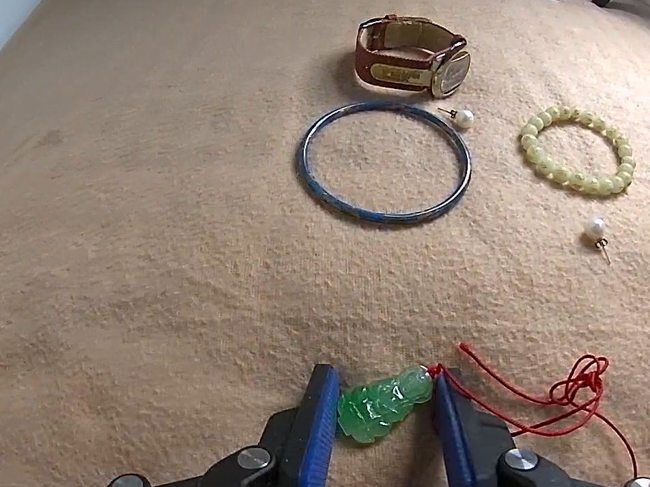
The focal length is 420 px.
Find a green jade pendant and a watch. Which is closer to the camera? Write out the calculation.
Green jade pendant: pixel (369, 410), depth ~ 11.4 cm
Watch: pixel (437, 62), depth ~ 17.8 cm
Comparison: 11.4 < 17.8
Closer to the camera: green jade pendant
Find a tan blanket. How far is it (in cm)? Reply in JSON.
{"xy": [107, 275], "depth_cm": 13.2}
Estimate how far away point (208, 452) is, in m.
0.108
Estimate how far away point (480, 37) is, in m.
0.230
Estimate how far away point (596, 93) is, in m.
0.211
